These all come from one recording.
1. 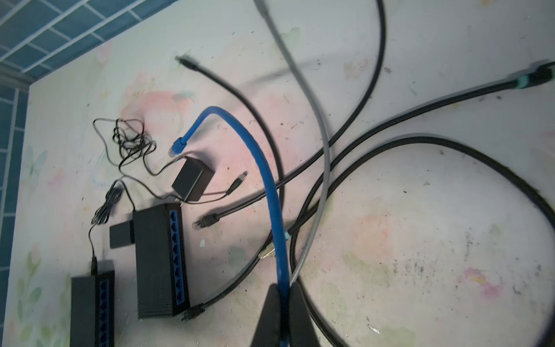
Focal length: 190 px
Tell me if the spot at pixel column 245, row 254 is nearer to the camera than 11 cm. no
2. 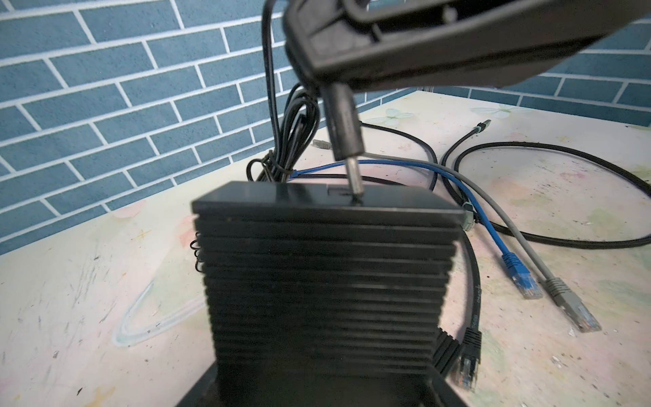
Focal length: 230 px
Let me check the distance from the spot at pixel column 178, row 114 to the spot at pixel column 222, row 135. 8.4 cm
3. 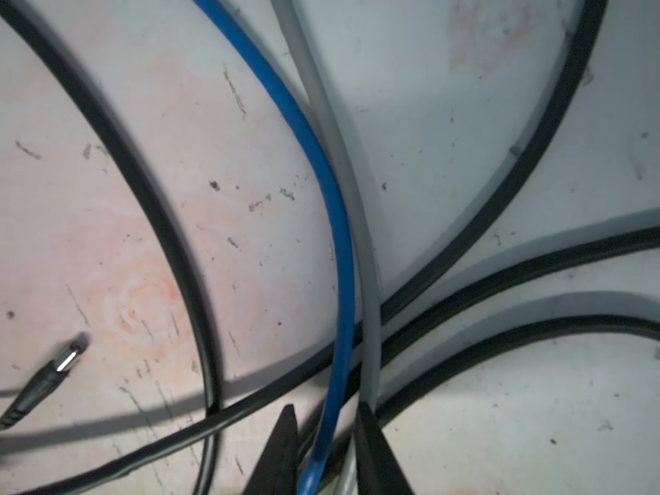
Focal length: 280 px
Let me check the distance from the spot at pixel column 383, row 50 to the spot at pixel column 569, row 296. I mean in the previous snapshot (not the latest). 27.1 cm
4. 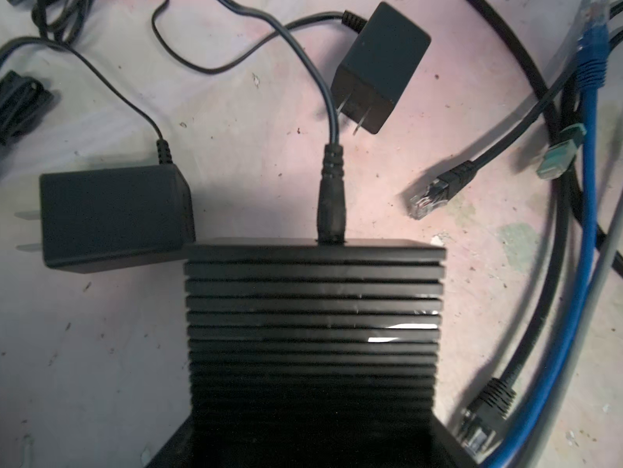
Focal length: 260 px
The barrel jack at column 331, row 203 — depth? 7.7 cm
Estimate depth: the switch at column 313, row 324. 6.6 cm
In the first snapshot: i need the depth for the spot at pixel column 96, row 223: 33.4 cm
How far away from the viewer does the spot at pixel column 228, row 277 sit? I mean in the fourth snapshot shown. 6.5 cm
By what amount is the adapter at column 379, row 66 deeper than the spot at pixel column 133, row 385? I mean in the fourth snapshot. 3.1 cm
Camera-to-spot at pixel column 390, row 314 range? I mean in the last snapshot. 6.6 cm
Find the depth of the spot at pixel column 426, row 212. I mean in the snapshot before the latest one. 10.3 cm
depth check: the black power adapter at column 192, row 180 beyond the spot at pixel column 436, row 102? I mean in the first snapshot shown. yes
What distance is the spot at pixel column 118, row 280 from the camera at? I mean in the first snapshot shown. 33.2 cm
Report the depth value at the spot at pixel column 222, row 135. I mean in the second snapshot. 49.3 cm
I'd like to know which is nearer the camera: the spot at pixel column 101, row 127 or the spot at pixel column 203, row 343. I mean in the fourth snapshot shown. the spot at pixel column 203, row 343
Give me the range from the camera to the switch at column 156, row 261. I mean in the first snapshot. 27.2 cm
